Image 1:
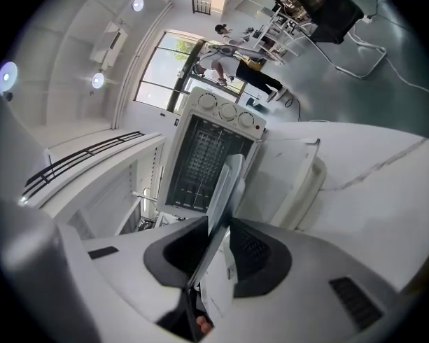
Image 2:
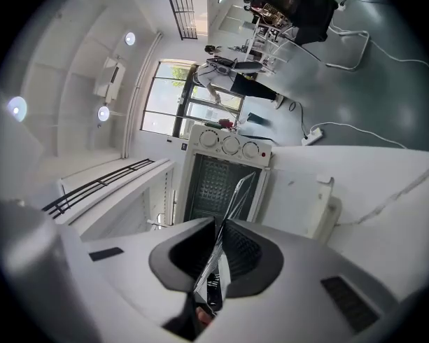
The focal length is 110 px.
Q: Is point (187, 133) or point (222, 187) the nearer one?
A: point (222, 187)
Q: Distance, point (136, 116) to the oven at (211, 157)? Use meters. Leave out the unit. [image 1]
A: 4.98
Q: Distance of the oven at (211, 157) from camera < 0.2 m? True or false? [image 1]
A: false
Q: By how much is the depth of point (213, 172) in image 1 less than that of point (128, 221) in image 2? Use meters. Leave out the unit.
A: 1.89
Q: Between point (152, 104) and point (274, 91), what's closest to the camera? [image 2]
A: point (274, 91)
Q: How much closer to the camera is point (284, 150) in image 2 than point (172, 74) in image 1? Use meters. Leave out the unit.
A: 2.78
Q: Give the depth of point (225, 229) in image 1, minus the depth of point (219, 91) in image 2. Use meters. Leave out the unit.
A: -3.53
